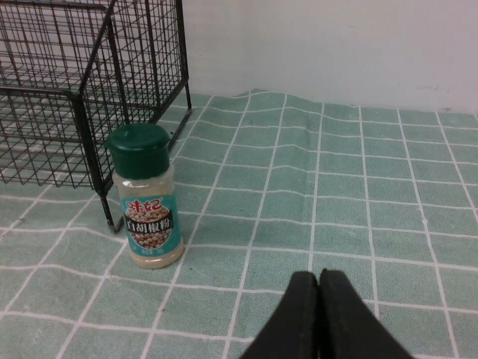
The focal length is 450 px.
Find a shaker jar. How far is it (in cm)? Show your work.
Position in the image: (146, 196)
Edge pixels: (133, 123), (166, 266)
Size in pixels = √((166 − 133)² + (266 − 123)²) = 147 px
True size ≈ 10.7 cm
Depth = focal length × true size ÷ size in pixels = 450 × 10.7 ÷ 147 = 32.8 cm
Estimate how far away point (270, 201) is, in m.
0.411
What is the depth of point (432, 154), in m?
0.500
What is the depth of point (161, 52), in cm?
48.2
